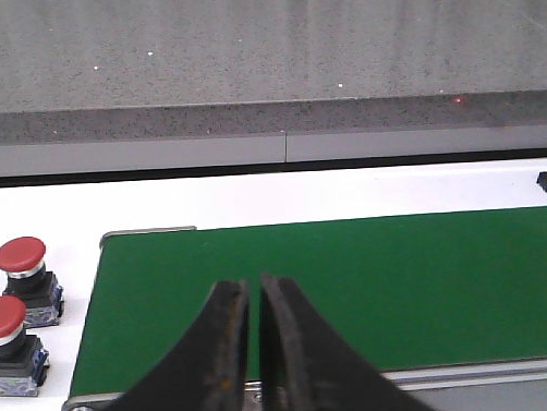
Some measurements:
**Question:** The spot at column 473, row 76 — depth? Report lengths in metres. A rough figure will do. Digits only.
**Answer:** 0.63

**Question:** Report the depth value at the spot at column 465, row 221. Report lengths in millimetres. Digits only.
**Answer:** 457

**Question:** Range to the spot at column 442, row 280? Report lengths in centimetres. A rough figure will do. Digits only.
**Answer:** 40

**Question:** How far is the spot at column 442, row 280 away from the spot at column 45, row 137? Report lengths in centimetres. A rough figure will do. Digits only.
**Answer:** 44

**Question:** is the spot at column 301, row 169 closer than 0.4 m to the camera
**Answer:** No

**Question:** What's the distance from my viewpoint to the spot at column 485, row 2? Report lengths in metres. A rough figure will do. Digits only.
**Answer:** 0.86

